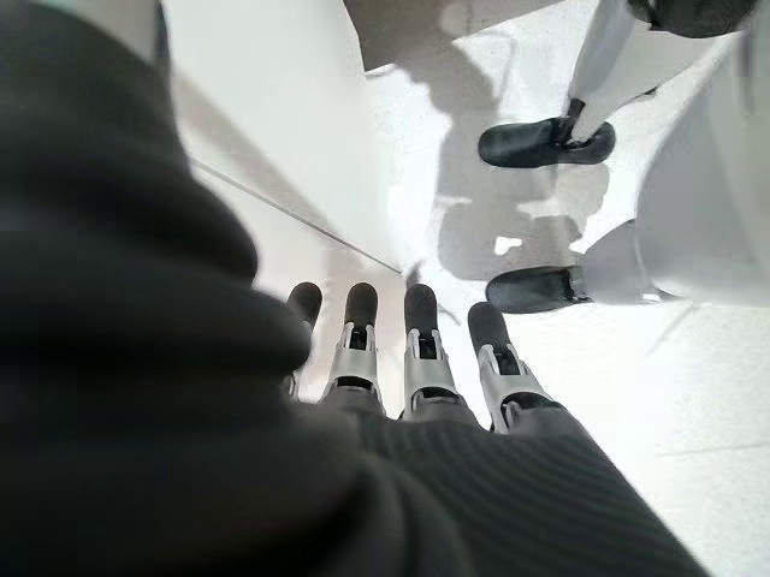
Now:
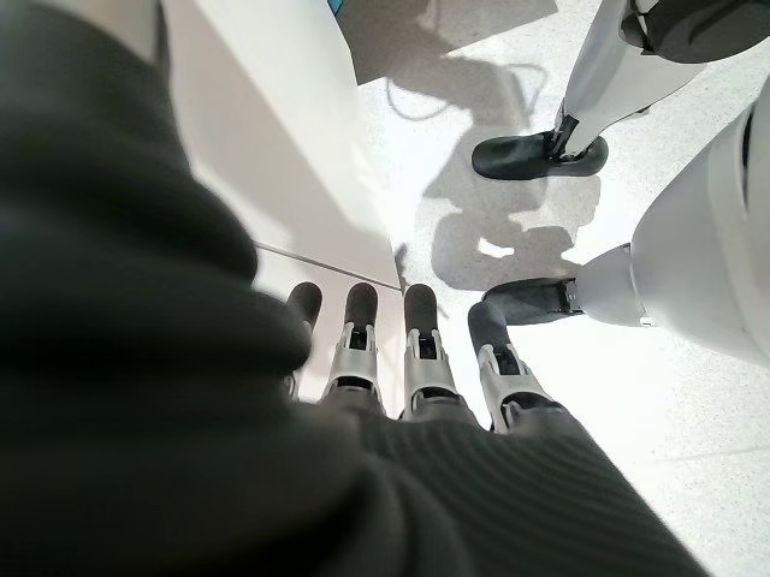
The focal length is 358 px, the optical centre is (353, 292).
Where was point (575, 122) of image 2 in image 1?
[582, 105]
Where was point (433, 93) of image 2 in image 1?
[441, 80]
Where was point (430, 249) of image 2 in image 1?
[436, 239]
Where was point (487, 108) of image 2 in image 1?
[495, 95]
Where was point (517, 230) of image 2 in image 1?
[524, 218]
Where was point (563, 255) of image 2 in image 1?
[571, 246]
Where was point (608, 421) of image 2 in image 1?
[612, 413]
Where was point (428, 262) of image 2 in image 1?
[435, 252]
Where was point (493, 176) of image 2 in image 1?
[500, 163]
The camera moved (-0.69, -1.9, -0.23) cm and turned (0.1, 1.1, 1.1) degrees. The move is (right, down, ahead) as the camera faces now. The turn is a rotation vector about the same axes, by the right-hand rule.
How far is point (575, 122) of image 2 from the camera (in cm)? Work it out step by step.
In image 1: (582, 105)
Lens distortion: small
Corrected for the turn = (582, 105) rotated by (-0.1, -1.1, -1.1) degrees = (569, 104)
Parallax in y = 104 - 122 = -18 px
Pixels from centre = 104 - 292 = -188 px
Depth = (focal length * move down - pixels from centre * move ahead) / parallax = (358 * (-1.9) - (-188) * (-0.23)) / (-18) = (-680.2 - 43.24) / (-18) = -723.44 / (-18) = 40.2 cm
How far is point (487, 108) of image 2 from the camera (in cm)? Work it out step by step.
In image 1: (495, 95)
Lens distortion: small
Corrected for the turn = (495, 95) rotated by (-0.1, -1.1, -1.1) degrees = (483, 95)
Parallax in y = 95 - 108 = -13 px
Pixels from centre = 95 - 292 = -197 px
Depth = (focal length * move down - pixels from centre * move ahead) / parallax = (358 * (-1.9) - (-197) * (-0.23)) / (-13) = (-680.2 - 45.31) / (-13) = -725.51 / (-13) = 55.8 cm
